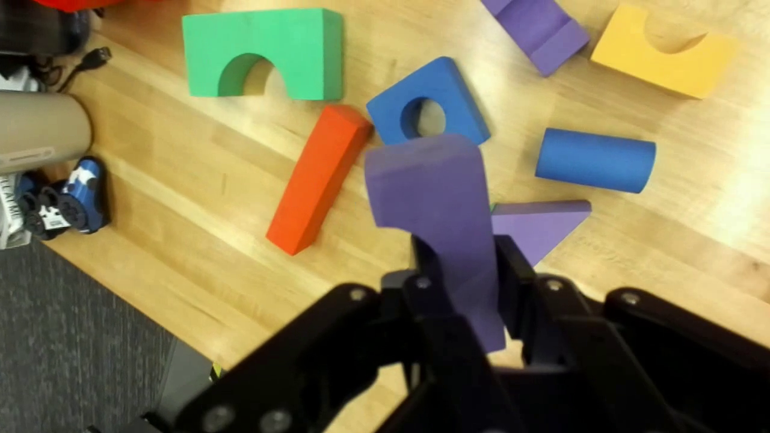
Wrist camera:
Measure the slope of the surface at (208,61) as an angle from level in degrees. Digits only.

1

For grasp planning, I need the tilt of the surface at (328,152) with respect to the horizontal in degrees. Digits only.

2

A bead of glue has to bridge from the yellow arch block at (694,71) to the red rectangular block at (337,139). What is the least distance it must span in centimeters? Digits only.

18.2

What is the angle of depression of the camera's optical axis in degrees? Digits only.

63

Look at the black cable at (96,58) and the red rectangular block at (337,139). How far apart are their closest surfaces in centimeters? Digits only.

28.5

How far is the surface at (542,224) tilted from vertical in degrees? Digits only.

80

